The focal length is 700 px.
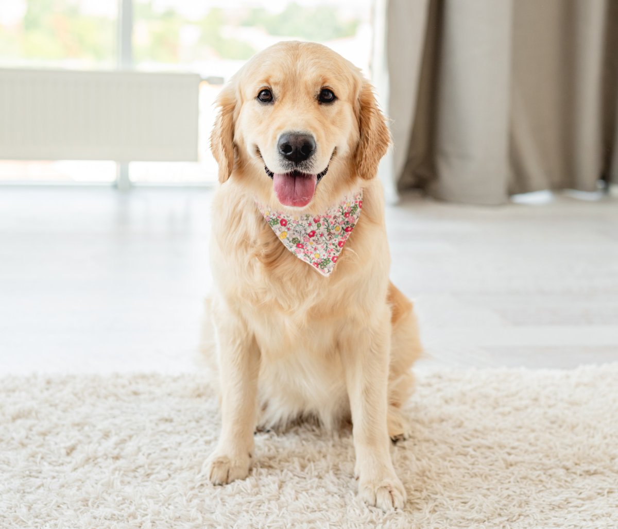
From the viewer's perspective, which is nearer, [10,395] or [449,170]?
[10,395]

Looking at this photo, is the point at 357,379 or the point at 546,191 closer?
the point at 357,379

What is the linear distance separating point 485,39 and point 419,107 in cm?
65

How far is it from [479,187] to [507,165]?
277mm

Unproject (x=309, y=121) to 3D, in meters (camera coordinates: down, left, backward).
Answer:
(-0.28, 0.00, -1.39)

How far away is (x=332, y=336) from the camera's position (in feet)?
4.99

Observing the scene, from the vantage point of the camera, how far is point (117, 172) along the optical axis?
4809mm

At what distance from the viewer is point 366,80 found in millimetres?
1590

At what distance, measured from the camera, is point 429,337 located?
2.35 meters

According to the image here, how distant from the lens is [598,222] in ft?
13.5

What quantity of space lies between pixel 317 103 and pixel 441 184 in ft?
10.8

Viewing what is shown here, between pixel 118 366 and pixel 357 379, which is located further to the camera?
pixel 118 366

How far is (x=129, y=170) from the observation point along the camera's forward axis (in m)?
4.77

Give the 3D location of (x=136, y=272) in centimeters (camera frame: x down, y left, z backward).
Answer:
(4, 73, -299)

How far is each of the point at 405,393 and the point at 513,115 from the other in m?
3.41

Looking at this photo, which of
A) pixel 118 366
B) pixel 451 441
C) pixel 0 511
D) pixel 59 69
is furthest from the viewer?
pixel 59 69

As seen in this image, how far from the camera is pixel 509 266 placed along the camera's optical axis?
3203 millimetres

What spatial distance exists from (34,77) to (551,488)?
3989 millimetres

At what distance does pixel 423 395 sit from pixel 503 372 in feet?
0.95

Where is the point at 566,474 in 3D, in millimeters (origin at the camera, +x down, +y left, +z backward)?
(465, -569, -1555)

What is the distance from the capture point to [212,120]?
1.61 metres

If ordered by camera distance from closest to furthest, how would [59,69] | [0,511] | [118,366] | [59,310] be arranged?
[0,511]
[118,366]
[59,310]
[59,69]

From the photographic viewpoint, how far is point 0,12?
14.6ft
